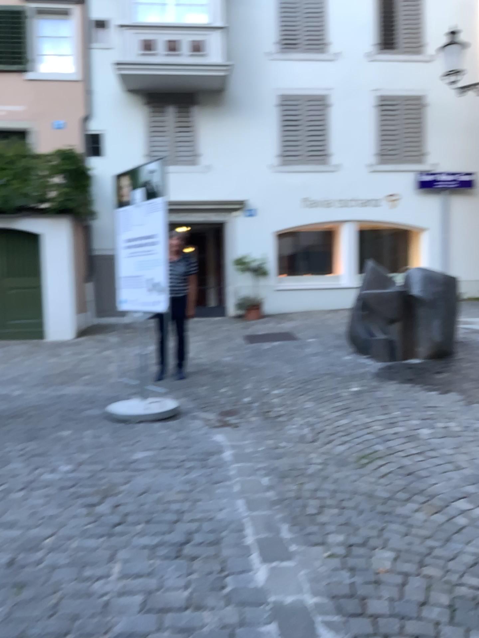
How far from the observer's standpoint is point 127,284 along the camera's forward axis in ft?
16.1

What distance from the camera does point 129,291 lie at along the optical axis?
493 cm

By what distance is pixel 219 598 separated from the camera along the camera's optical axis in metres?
2.14

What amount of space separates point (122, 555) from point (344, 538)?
1052 millimetres

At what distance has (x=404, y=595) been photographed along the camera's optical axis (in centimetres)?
212

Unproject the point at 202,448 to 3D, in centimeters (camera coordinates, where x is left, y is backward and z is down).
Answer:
(27, -397, 101)

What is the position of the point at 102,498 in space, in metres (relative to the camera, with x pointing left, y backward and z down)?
(0.79, -3.10, 1.08)

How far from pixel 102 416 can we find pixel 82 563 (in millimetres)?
2498

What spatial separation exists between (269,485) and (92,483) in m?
1.09

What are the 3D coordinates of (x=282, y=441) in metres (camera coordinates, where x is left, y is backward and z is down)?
(-0.33, -4.07, 0.98)

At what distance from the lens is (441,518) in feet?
9.02

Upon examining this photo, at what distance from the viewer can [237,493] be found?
3.16 m

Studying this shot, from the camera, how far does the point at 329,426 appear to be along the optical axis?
4.35 meters

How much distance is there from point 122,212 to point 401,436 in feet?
10.0

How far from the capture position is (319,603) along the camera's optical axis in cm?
210

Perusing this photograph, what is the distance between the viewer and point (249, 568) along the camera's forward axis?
7.73ft
